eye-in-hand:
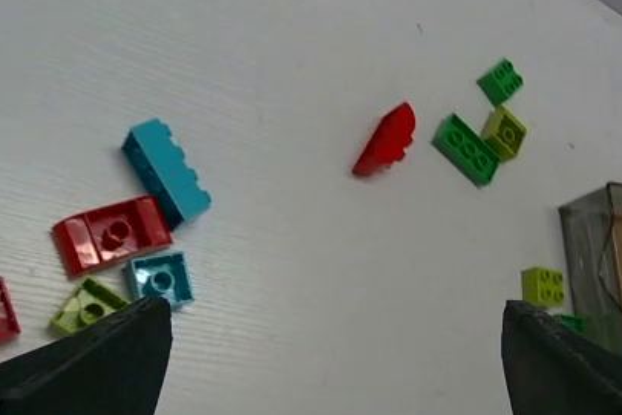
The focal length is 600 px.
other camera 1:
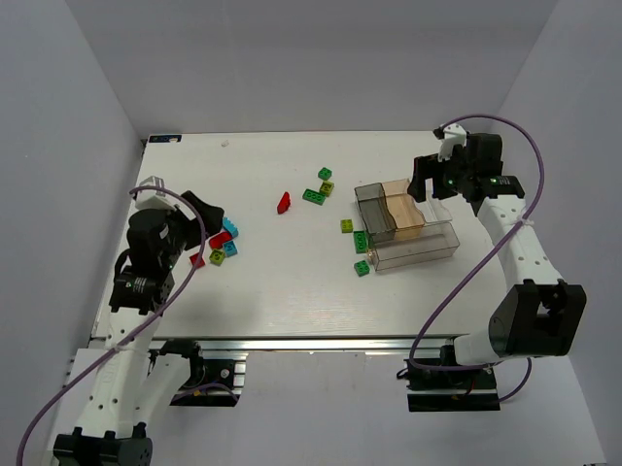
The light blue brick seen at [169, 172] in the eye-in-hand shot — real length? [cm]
around 6.5cm
